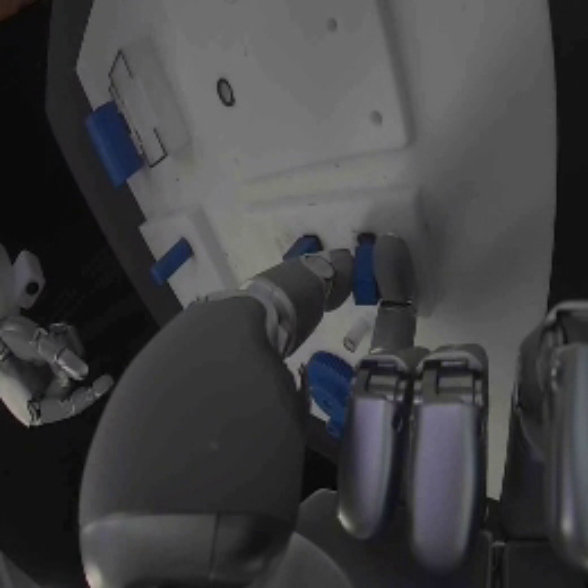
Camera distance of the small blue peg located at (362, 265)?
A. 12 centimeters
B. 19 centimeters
A. 12 centimeters
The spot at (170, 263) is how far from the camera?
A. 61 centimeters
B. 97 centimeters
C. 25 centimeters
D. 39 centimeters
C. 25 centimeters
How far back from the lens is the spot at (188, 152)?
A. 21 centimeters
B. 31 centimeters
A. 21 centimeters
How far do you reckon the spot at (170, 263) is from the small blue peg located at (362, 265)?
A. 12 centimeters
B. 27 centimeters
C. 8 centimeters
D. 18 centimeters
D. 18 centimeters
